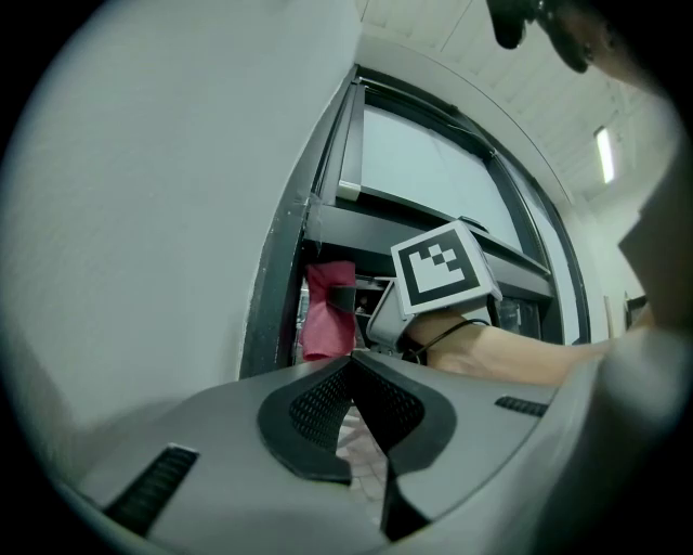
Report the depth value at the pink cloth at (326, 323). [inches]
8.3

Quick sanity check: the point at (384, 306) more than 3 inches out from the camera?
Yes

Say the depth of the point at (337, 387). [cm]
8.7

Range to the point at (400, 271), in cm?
13.3

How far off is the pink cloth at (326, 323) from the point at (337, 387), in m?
0.127

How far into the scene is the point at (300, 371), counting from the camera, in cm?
7.9

